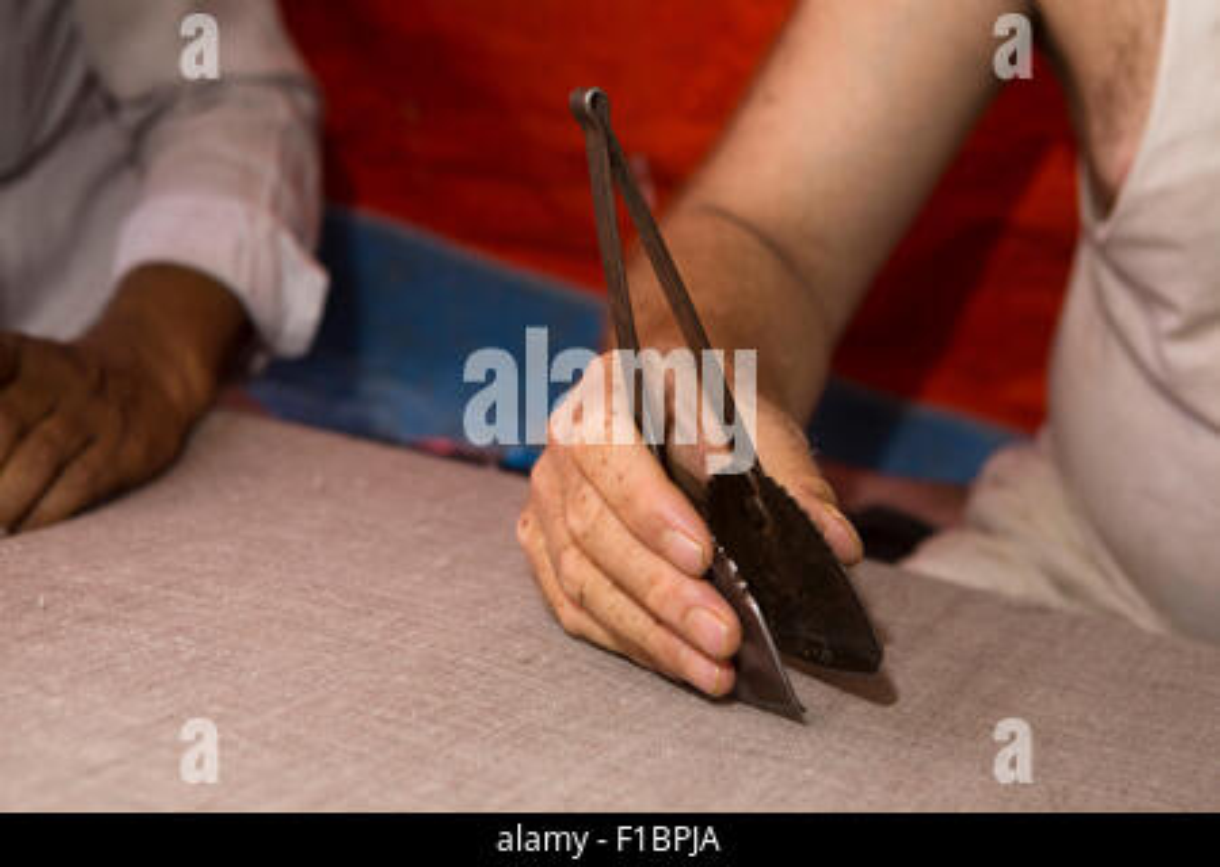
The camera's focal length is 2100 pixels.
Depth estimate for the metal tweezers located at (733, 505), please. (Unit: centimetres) around 64.7 cm
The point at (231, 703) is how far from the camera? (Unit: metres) around 0.623 m
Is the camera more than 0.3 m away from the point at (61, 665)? yes
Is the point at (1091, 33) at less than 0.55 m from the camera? no
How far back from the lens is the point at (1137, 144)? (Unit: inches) around 31.1 in
